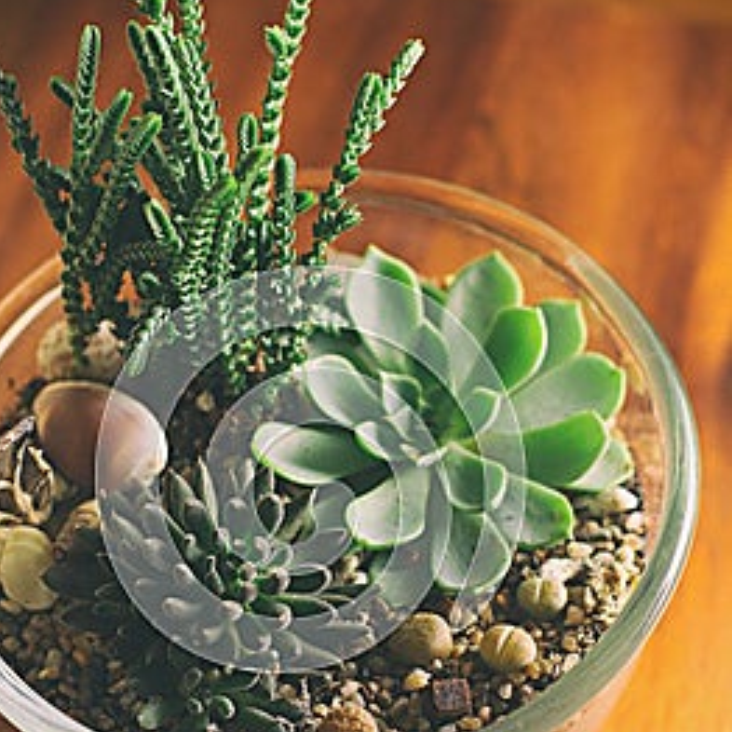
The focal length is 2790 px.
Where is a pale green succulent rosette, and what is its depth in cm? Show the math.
Location: (454, 420)
Endpoints: (266, 423), (613, 428)
Size in pixels = √((613 - 266)² + (428 - 423)²) = 347 px
True size ≈ 8.0 cm
Depth = focal length · true size / size in pixels = 2790 · 8.0 / 347 = 64.3 cm
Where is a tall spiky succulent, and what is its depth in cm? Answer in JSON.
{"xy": [183, 169], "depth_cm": 60.5}
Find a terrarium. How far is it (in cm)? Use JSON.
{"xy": [291, 476], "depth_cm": 62.9}
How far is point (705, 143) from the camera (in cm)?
78.2
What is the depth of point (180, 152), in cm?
60.0
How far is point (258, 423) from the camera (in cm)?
63.8
